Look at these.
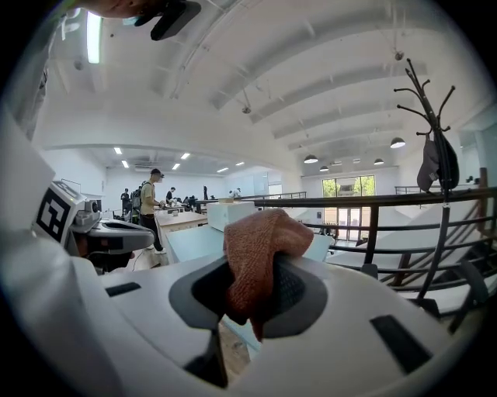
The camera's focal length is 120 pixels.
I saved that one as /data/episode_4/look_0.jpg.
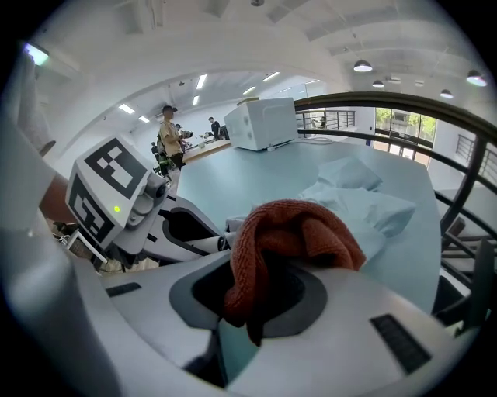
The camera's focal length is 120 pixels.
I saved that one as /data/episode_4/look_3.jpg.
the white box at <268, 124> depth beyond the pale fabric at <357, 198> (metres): 0.45
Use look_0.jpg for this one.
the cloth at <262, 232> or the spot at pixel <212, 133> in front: cloth at <262, 232>
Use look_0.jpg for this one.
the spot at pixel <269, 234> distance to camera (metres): 0.08
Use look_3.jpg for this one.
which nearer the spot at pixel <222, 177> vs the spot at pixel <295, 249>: spot at pixel <295, 249>
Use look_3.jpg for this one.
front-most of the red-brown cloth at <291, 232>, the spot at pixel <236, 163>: red-brown cloth at <291, 232>
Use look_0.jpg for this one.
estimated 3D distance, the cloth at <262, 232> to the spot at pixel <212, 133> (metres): 3.59
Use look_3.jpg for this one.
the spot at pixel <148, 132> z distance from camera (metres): 3.99
